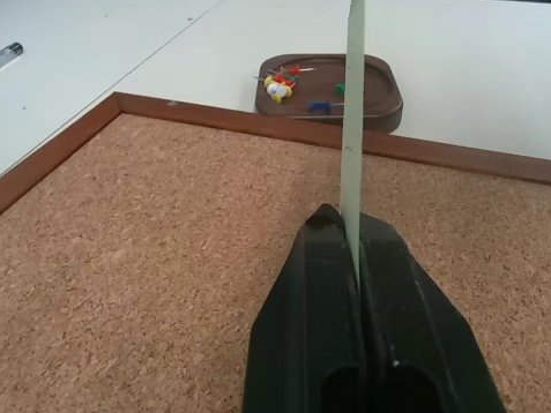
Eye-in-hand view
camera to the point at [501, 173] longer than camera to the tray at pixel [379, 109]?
no
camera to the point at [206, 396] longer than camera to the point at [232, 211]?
no
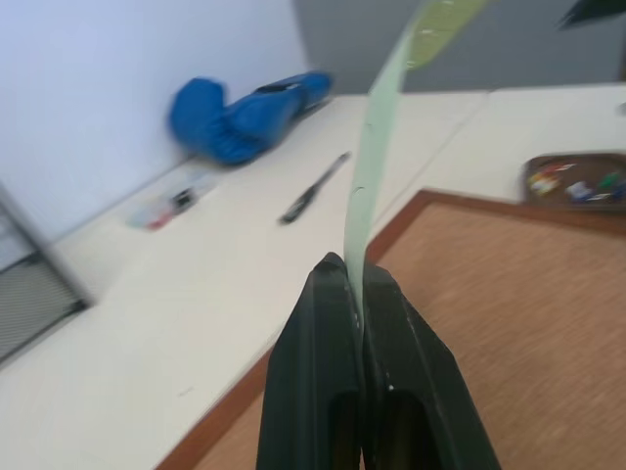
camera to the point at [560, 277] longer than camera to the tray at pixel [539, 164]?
no
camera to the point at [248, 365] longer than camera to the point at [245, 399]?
yes
